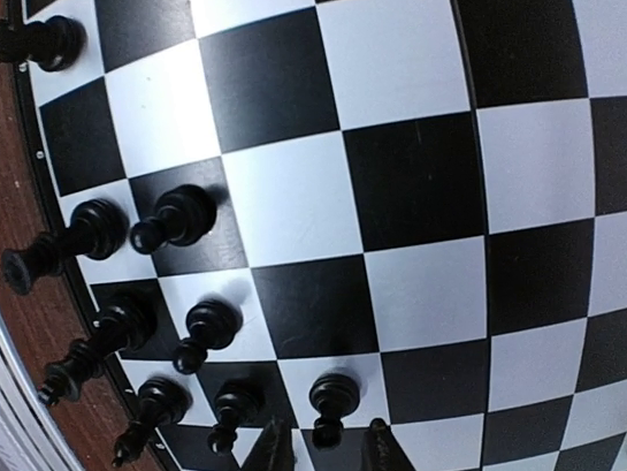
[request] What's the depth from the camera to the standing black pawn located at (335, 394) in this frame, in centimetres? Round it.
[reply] 11
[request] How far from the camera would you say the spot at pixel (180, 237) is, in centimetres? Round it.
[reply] 10
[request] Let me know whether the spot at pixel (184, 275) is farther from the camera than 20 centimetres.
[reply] no
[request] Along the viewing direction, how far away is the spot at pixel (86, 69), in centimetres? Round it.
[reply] 10
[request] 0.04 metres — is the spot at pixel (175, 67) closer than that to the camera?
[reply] no
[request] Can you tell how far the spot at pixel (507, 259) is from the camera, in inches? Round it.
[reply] 4
